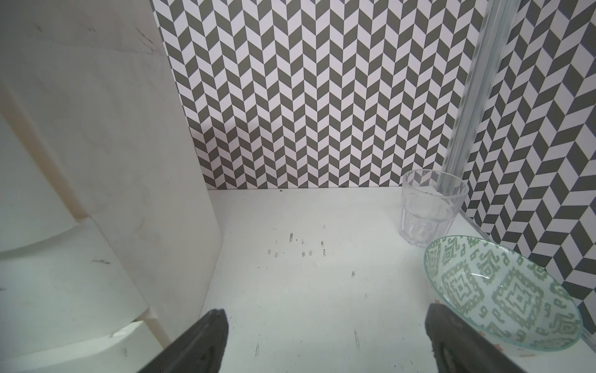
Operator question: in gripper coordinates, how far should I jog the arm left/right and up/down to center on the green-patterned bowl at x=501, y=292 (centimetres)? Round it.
Right 20cm, down 10cm
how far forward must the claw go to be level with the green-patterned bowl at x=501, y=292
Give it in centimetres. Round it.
9cm
